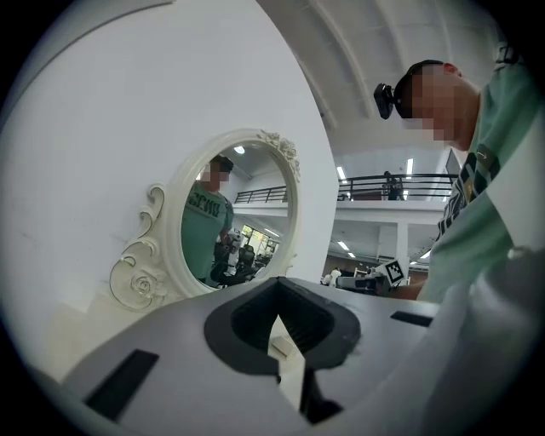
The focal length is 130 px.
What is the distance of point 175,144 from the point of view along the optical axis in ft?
0.813

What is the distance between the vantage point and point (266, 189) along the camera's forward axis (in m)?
0.518

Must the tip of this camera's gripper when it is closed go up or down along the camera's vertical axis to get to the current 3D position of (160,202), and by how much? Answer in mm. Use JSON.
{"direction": "up", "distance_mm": 86}

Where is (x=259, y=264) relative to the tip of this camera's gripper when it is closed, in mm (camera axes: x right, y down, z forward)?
(-68, 143, 400)

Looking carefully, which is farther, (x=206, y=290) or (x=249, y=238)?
(x=249, y=238)

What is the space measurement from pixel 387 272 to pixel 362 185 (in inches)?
143.25

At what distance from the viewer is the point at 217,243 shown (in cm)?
37.8

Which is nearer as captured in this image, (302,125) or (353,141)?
(302,125)

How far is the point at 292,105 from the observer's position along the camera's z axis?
0.588 metres

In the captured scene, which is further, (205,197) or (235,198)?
(235,198)

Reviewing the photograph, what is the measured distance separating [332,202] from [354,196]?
257.9cm

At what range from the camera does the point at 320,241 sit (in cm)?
91.6

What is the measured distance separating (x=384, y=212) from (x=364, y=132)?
3.142 m

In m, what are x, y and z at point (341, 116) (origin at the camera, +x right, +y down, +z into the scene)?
(2.327, -3.450, 3.422)

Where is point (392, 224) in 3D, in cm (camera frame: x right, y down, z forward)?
(249.2, 15.7, 214.2)

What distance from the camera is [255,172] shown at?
0.470 meters

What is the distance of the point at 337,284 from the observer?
0.278m

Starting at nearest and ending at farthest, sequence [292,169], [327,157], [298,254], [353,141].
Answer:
[292,169] < [298,254] < [327,157] < [353,141]

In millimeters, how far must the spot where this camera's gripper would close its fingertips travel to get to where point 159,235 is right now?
293

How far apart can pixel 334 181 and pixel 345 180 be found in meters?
2.791

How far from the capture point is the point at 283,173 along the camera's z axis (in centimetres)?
58.0

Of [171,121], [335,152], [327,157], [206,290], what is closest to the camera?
[171,121]

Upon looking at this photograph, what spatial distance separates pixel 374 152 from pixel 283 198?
511.5 centimetres

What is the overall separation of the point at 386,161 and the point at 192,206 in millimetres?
5612

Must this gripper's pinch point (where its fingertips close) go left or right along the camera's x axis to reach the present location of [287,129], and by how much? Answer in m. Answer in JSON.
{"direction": "right", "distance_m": 0.058}

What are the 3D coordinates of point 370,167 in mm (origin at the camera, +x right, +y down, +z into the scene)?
(3577, -1849, 3954)

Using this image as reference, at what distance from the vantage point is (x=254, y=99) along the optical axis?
0.400 m
